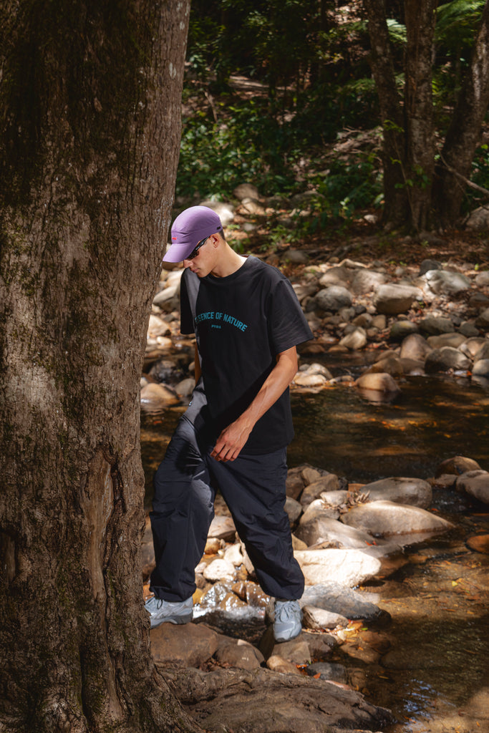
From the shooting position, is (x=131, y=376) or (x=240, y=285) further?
(x=240, y=285)

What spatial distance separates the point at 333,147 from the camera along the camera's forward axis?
1594 centimetres

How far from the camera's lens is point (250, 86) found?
1958 centimetres

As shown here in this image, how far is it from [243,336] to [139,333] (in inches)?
43.8

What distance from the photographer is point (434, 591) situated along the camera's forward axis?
12.3 feet

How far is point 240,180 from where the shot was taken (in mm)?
15789

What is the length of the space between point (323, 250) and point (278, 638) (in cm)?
1014

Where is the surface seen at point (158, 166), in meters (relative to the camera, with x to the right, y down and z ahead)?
(-0.22, -0.52, 1.64)

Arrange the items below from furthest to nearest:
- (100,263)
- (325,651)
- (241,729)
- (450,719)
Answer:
(325,651), (450,719), (241,729), (100,263)

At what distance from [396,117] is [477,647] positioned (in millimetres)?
10146

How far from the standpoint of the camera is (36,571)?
1680 mm

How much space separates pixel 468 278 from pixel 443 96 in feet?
18.6

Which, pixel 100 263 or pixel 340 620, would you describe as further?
pixel 340 620

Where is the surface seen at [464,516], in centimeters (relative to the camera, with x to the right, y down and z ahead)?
(166, 113, 477)

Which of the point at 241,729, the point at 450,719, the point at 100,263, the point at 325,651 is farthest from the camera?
the point at 325,651

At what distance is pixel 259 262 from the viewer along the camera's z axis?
2.84 meters

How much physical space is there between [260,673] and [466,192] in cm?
1146

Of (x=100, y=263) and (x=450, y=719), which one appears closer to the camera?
(x=100, y=263)

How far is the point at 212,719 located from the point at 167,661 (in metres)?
0.55

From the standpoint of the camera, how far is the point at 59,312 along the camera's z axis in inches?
62.7

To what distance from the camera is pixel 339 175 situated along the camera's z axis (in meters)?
14.1

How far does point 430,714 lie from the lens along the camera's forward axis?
267 centimetres

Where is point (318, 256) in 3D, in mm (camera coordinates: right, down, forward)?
(1435, -2138, 12258)
